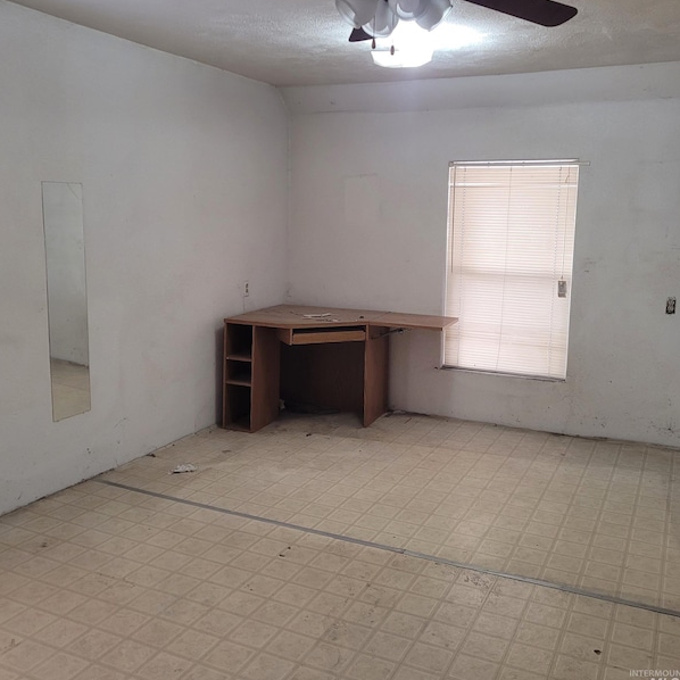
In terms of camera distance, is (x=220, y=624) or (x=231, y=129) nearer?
(x=220, y=624)

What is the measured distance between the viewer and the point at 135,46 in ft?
14.0

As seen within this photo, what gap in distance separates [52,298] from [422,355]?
2902 millimetres

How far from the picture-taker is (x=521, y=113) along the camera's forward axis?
5133mm

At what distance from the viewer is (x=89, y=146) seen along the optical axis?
4036 millimetres

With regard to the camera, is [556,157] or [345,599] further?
[556,157]

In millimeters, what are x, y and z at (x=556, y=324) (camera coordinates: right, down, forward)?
(1614, -114, 5276)

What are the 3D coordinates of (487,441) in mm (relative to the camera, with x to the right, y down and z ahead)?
(1065, 736, 5117)

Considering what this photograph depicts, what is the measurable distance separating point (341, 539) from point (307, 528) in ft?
0.70

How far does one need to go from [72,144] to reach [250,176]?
175 cm

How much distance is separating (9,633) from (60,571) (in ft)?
1.56

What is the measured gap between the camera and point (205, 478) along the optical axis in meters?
4.32

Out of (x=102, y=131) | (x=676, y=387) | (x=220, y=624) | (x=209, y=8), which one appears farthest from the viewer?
(x=676, y=387)

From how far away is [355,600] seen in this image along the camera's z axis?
3002mm

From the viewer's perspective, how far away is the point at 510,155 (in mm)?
5206

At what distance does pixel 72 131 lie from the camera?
12.9ft

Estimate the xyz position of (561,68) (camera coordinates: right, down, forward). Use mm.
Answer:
(1449, -1777, 4645)

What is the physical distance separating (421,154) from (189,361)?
2373mm

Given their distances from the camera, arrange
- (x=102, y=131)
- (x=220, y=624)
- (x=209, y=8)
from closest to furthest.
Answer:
1. (x=220, y=624)
2. (x=209, y=8)
3. (x=102, y=131)

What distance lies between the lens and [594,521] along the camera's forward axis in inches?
150

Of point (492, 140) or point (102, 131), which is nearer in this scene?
point (102, 131)

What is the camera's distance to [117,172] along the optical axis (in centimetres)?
426

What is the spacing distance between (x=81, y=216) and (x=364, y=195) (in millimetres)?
2424
